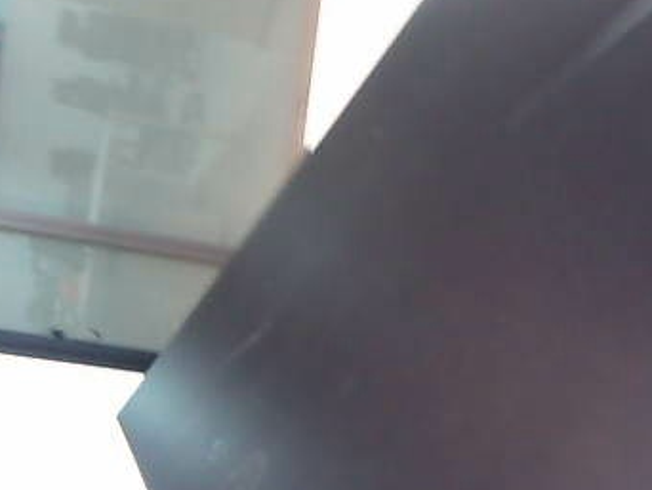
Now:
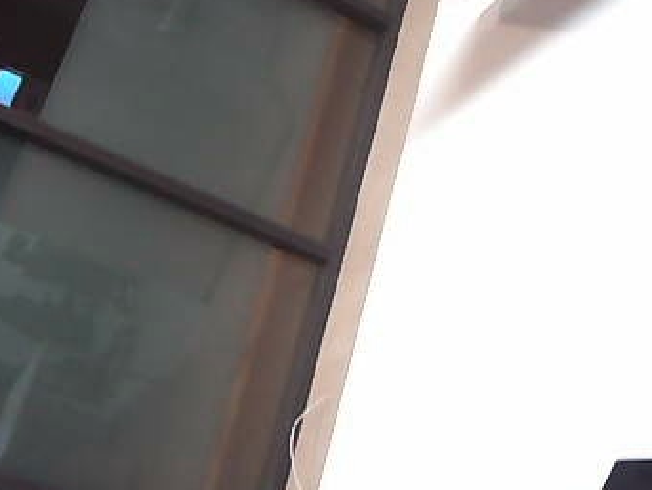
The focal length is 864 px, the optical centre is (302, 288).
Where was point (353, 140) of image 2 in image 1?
out of view
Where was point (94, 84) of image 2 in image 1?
out of view
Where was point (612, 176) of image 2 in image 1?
out of view
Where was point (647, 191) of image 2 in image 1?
out of view
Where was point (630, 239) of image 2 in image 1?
out of view
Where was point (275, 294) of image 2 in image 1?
hidden
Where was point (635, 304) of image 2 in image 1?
out of view
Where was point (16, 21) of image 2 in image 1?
out of view
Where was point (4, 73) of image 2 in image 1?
out of view
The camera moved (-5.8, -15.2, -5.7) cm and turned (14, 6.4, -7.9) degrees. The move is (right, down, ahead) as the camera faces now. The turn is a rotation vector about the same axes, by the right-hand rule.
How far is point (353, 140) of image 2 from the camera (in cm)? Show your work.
Same point in image 1: out of view, so can't triangulate
Estimated depth: about 269.4 cm
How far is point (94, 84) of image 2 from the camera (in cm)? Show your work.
Same point in image 1: out of view, so can't triangulate
Estimated depth: about 244.1 cm
